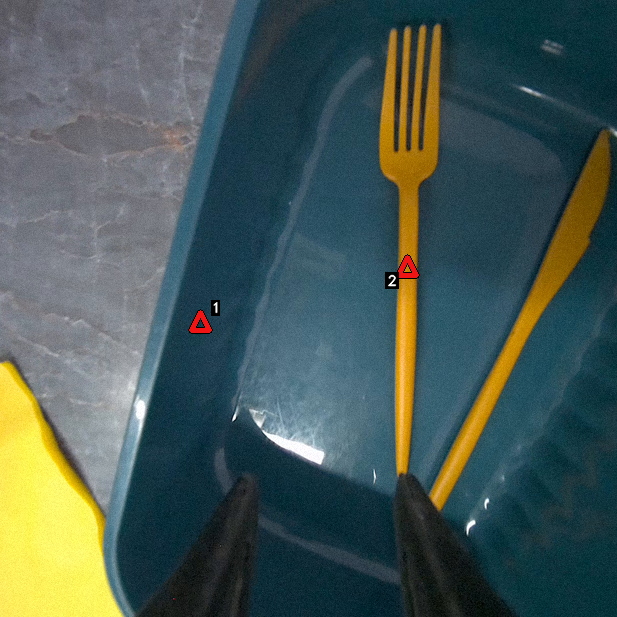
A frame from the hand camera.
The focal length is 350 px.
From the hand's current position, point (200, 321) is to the left.
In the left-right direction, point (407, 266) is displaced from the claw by 36 millimeters right.
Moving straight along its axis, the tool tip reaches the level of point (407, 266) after 72 millimeters.
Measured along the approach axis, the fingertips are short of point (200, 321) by 38 millimeters.
